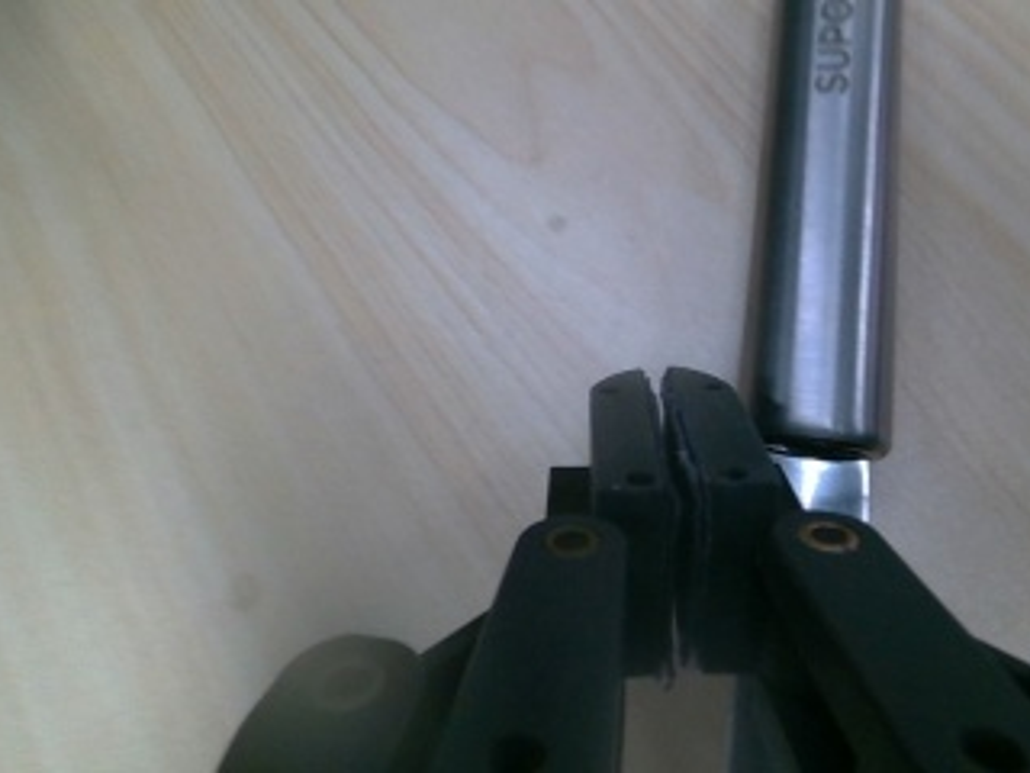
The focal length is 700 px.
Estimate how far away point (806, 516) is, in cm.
7.3
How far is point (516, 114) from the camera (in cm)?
14.0
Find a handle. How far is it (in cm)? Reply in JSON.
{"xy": [819, 381], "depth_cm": 10.4}
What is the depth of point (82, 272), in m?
0.144
